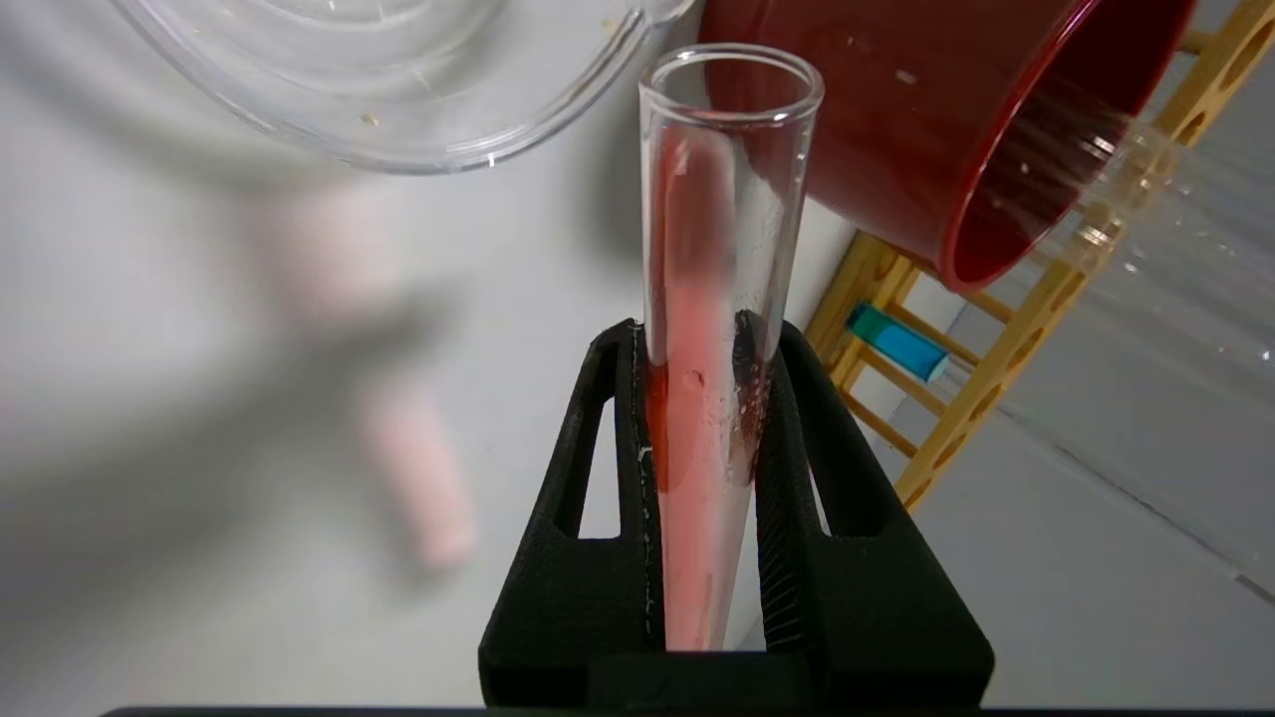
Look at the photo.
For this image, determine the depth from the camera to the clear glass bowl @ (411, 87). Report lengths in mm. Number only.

137

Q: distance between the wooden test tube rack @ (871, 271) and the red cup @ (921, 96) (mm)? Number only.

189

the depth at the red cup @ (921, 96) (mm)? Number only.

128

